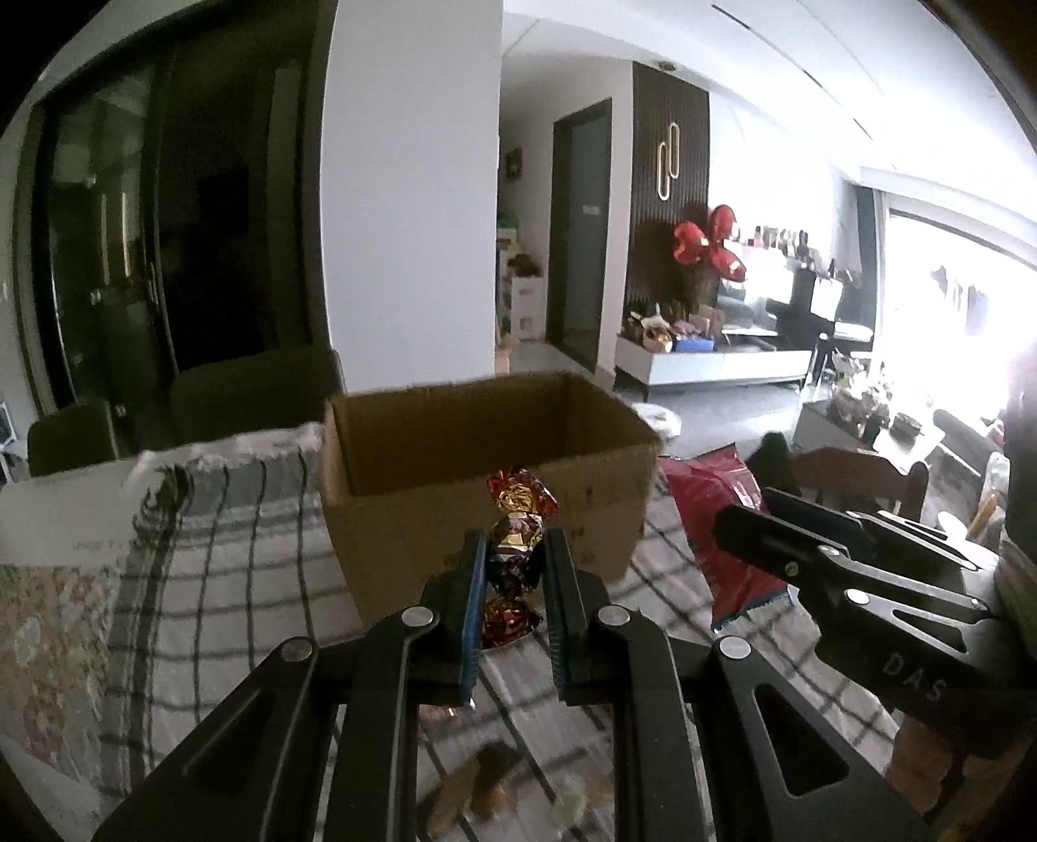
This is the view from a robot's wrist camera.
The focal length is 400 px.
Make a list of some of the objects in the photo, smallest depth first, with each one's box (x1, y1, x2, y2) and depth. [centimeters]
1. brown cardboard box: [321, 372, 660, 626]; 36.2 cm
2. dark chair: [170, 347, 343, 443]; 60.8 cm
3. blue box: [672, 337, 715, 352]; 219.4 cm

